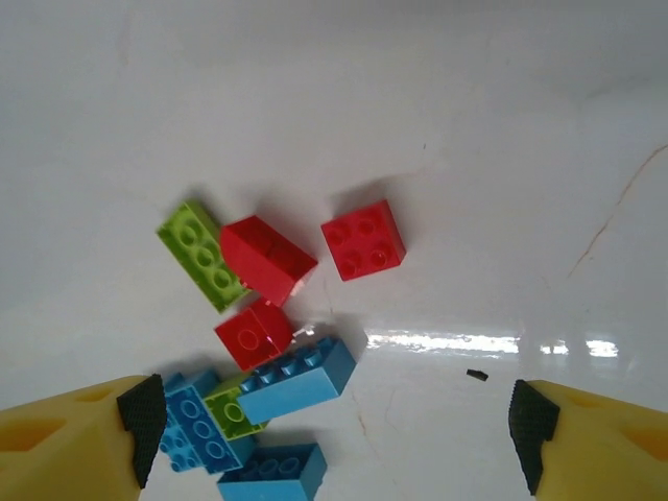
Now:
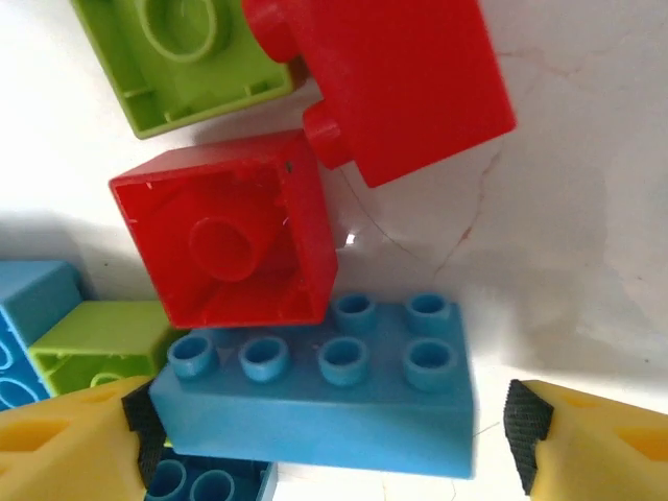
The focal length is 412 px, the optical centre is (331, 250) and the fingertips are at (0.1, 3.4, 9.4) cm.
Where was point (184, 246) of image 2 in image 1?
[237, 343]
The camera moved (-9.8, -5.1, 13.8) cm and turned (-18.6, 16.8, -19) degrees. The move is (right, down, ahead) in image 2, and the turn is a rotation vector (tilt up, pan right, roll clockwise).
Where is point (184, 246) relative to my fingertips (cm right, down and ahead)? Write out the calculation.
Match in image 1: (237, 343)
Lens distortion: small
Without the rotation = (237, 343) rotated by (18.6, -16.8, 19) degrees = (93, 150)
Disparity in y = 150 − 246 = -96 px
Pixels from centre = 150 − 250 = -100 px
Depth = (focal length × move down − pixels from centre × move ahead) / disparity = (412 × (-5.1) − (-100) × 13.8) / (-96) = (-2101.2 − (-1380)) / (-96) = -721.2 / (-96) = 7.5 cm
Right of the camera = (x − centre x) × depth / focal length = (184 − 331) × 7.5 / 412 = -2.7 cm
Down from the camera = (y − centre y) × depth / focal length = (246 − 250) × 7.5 / 412 = -0.1 cm
From the fingertips = (right, down, depth) − fingertips = (-2.7, -0.1, 7.5) − (0.1, 3.4, 9.4) = (-2.8, -3.5, -1.9) cm
If I closed now, would that point be between the fingertips? no
